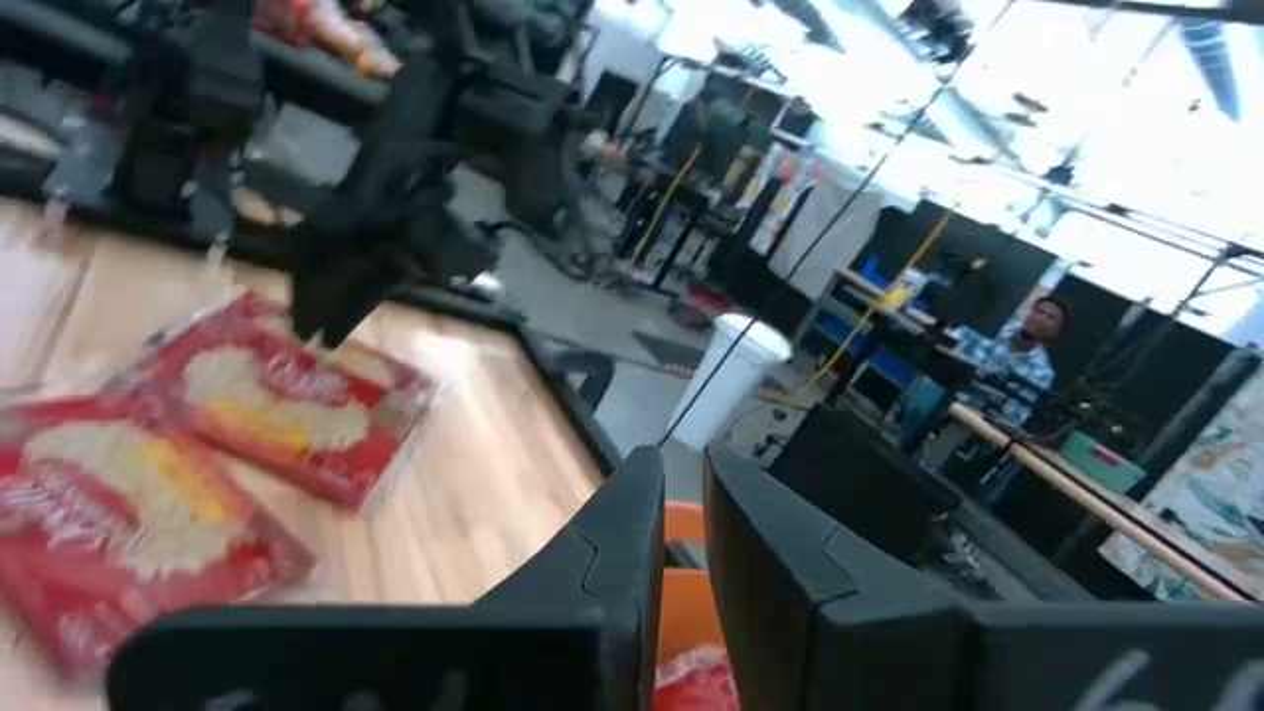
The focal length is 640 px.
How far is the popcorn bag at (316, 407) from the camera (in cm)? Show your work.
Physical size ≈ 17.4 cm
Edges: (174, 336), (403, 451)
Size in pixels = sqrt((403 - 174)^2 + (451 - 336)^2) = 256 px
Depth = focal length * physical size / size in pixels = 640 * 17.4 / 256 = 43.5 cm
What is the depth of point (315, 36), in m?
0.922
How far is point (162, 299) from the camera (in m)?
0.474
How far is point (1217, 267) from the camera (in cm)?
340.5
